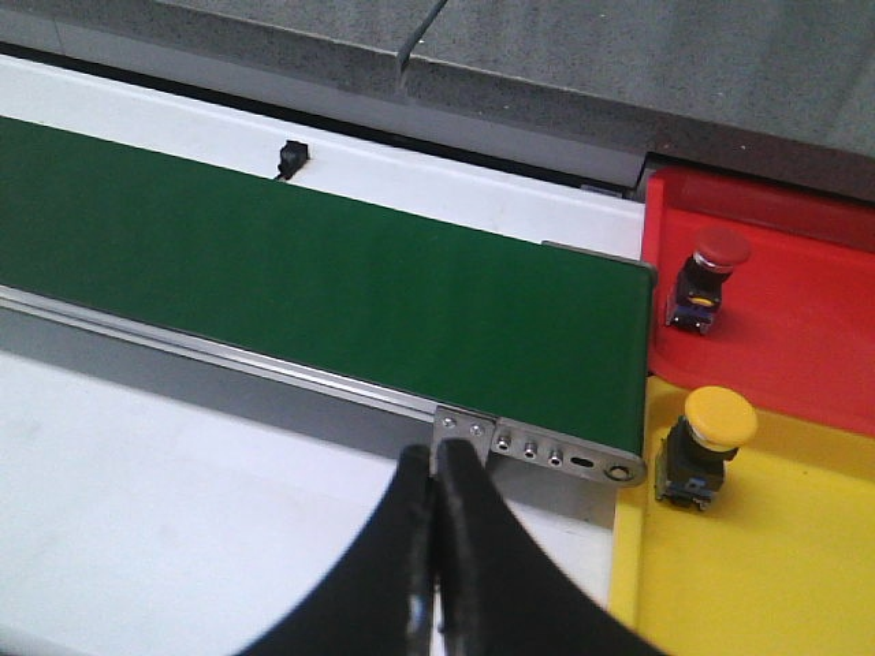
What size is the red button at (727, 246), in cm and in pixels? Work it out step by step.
True size: about 3.5 cm
Edges: (696, 246), (749, 246)
Size in the image = 749 - 696 = 53 px
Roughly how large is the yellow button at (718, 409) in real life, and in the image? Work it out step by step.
True size: about 3.6 cm
Edges: (711, 385), (731, 448)
Size in the image = sqrt((731 - 711)^2 + (448 - 385)^2) = 66 px
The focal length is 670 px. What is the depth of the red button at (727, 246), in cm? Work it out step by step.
Distance = focal length * true size / size in the image = 670 * 3.5 / 53 = 44.2 cm
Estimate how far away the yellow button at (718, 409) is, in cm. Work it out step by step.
Distance = focal length * true size / size in the image = 670 * 3.6 / 66 = 36.5 cm
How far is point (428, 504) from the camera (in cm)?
9.0
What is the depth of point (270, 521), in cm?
38.3
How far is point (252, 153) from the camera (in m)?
0.62
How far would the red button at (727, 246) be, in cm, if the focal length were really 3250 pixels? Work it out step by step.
Distance = focal length * true size / size in the image = 3250 * 3.5 / 53 = 214.6 cm
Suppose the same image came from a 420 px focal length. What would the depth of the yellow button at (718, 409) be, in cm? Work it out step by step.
Distance = focal length * true size / size in the image = 420 * 3.6 / 66 = 22.9 cm
